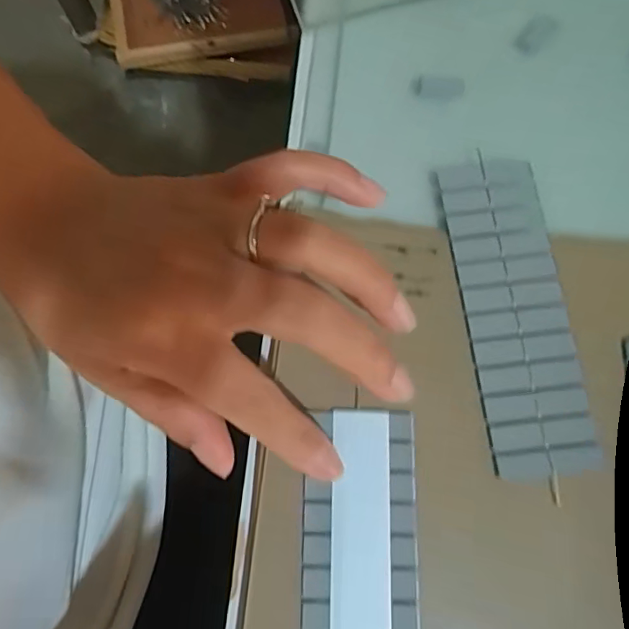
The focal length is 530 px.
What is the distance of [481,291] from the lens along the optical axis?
0.210 meters

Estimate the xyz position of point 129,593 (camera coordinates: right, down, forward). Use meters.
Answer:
(-0.107, 0.161, 0.305)

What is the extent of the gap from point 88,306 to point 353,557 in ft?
0.407

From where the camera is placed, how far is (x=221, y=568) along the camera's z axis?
0.394m

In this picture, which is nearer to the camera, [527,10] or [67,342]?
[67,342]

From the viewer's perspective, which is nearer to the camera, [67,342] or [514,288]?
[67,342]

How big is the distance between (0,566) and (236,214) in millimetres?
164

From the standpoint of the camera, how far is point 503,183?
222mm

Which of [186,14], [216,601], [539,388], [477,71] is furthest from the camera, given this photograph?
[186,14]

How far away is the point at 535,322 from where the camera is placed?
0.206 m

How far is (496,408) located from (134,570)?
0.234 m

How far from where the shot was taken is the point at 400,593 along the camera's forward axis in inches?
7.15

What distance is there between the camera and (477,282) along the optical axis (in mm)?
211

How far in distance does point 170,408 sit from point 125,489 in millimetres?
153

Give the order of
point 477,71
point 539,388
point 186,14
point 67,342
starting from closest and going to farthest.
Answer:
point 67,342
point 539,388
point 477,71
point 186,14

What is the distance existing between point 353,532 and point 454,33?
0.711ft

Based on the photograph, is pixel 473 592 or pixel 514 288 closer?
pixel 514 288

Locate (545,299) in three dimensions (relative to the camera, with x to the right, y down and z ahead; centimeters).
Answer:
(9.1, -0.6, 20.8)

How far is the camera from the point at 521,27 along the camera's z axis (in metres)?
0.244

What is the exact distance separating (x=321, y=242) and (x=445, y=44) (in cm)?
13.5

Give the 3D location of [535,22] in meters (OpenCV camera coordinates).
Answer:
(0.103, -0.136, 0.245)

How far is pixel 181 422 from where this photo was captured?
182mm

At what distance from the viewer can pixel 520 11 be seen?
0.799 ft
